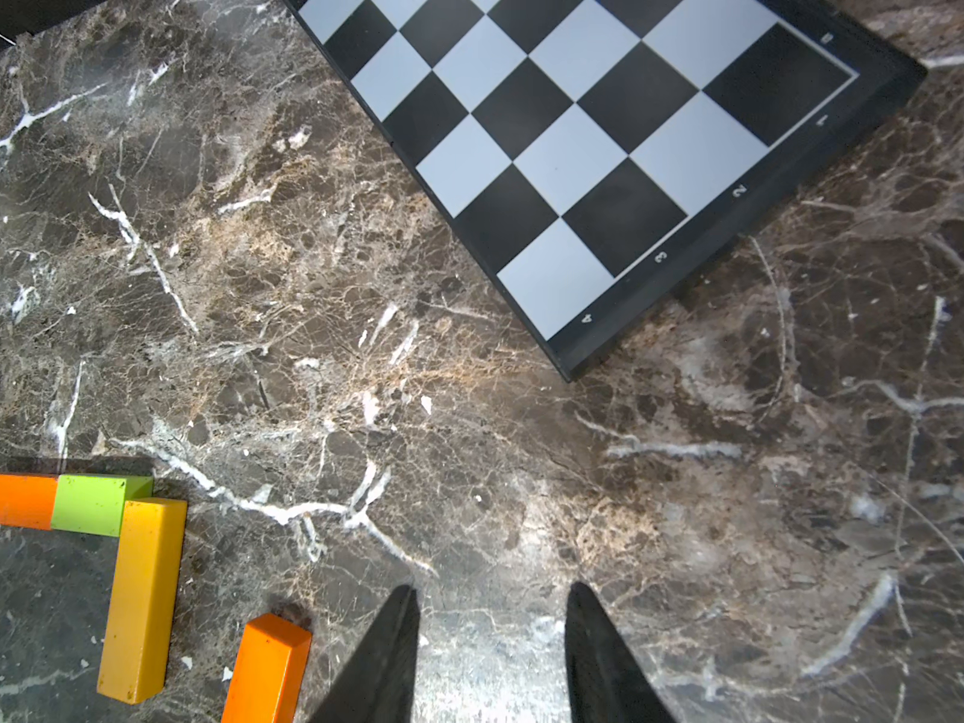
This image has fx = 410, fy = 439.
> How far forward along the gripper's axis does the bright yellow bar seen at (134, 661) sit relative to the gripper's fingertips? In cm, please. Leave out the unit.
5.8
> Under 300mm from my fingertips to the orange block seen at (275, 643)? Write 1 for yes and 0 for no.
1
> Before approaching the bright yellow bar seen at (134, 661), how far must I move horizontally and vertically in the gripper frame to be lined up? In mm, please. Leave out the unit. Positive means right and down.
(-179, 127)
